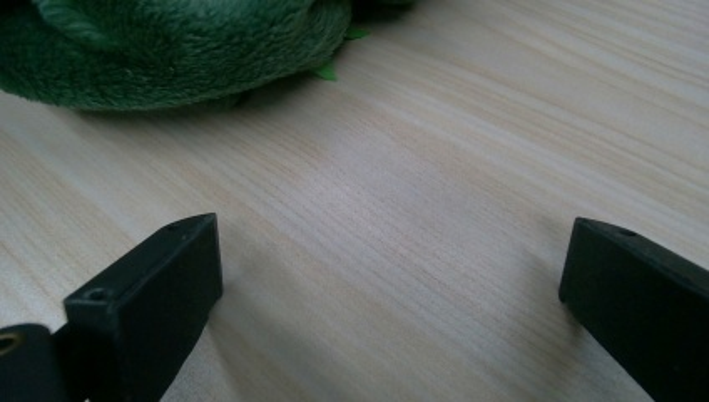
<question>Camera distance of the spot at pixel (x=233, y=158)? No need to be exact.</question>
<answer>12 centimetres</answer>
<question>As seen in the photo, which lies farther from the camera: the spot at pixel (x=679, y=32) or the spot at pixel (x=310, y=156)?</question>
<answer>the spot at pixel (x=679, y=32)</answer>
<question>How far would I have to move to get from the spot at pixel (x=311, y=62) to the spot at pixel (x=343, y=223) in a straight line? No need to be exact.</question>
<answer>6 centimetres</answer>
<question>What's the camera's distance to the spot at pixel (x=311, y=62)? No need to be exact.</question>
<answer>13 centimetres</answer>
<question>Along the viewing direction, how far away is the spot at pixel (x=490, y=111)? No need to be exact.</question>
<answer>13 centimetres</answer>
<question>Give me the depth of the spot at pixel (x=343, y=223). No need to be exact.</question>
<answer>11 centimetres</answer>
